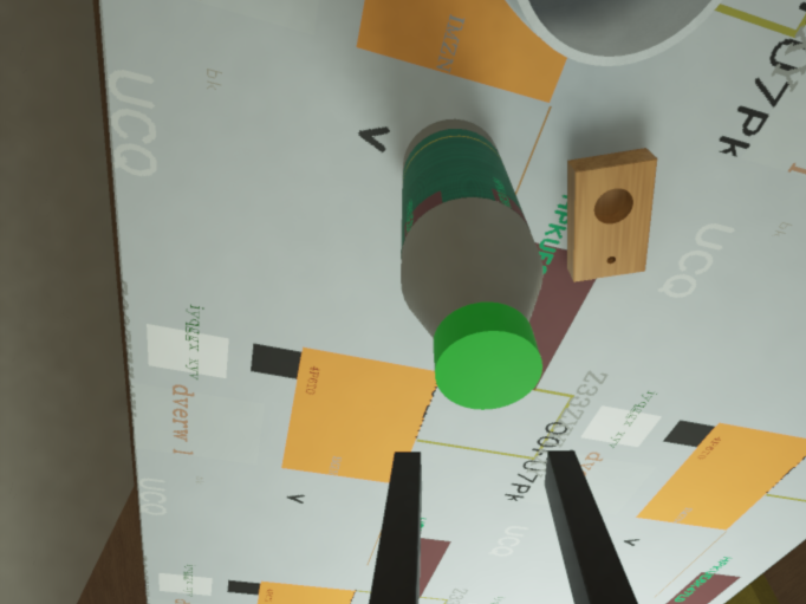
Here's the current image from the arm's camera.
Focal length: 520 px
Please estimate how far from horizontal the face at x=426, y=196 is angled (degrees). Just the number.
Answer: 90
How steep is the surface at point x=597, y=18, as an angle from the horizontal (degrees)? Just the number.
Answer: 87
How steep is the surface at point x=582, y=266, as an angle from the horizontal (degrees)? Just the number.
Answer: 0
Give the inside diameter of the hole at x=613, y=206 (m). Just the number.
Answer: 0.020
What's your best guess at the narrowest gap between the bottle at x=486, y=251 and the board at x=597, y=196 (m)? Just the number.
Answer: 0.035
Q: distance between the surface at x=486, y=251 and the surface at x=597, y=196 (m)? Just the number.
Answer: 0.128
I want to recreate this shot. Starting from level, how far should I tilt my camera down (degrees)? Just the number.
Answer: 54
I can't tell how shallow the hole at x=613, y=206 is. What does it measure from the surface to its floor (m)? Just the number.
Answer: 0.010
